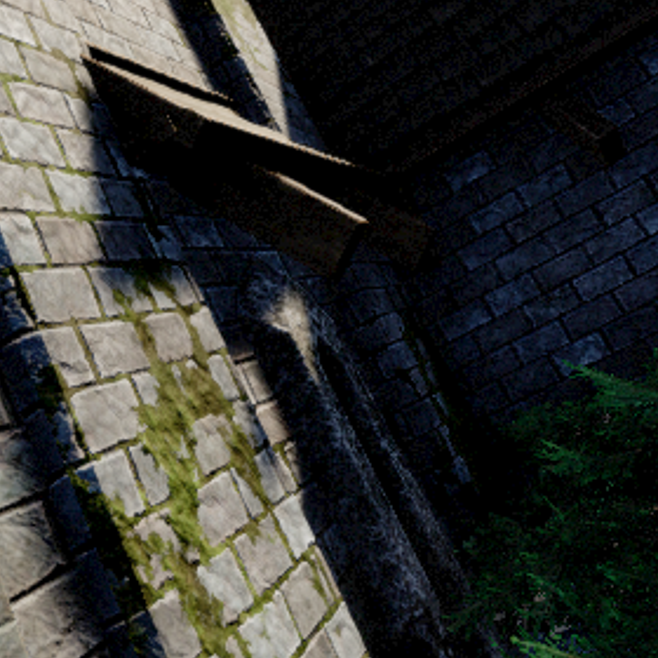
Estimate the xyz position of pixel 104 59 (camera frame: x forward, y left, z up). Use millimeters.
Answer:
(3543, 1133, 1349)

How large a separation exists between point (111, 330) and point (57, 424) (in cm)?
40

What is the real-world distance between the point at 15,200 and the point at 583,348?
425cm

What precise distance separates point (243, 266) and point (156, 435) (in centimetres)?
167

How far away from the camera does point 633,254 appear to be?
5252mm

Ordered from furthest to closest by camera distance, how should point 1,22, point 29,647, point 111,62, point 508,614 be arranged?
point 508,614 > point 111,62 > point 1,22 > point 29,647

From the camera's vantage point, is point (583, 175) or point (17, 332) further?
point (583, 175)

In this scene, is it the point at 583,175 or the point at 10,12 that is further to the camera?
the point at 583,175

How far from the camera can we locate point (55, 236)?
7.52 ft

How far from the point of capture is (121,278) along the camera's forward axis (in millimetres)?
2507

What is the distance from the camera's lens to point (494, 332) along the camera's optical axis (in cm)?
563

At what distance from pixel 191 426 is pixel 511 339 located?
3.56 metres

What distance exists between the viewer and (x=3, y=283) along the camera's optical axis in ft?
6.74

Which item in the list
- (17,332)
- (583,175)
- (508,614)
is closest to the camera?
(17,332)

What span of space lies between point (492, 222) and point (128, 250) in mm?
3532

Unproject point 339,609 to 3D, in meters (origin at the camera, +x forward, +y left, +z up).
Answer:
(2.80, -0.03, -0.91)

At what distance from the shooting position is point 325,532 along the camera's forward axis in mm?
3408

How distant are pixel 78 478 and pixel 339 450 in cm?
174

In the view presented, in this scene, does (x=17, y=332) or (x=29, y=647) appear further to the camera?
(x=17, y=332)

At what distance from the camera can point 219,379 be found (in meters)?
2.78

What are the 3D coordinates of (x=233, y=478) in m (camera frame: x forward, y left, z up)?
(2.58, 0.32, -0.46)

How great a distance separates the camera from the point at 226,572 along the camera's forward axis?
7.69 ft

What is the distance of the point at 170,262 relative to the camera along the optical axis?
2.84 m
